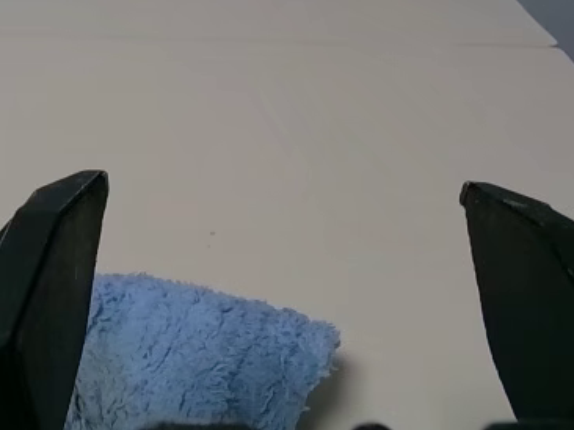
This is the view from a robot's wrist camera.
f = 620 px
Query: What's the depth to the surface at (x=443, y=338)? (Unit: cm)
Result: The camera is 23.7 cm from the surface at (x=443, y=338).
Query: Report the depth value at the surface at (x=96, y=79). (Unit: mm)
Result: Somewhere near 378 mm.
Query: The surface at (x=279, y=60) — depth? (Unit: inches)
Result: Roughly 16.1 in from the viewpoint.
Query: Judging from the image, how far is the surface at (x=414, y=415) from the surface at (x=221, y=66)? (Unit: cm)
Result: Looks like 26.2 cm.
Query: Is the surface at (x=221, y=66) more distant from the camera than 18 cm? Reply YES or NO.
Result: YES.
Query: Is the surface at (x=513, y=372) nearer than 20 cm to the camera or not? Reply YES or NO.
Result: YES.
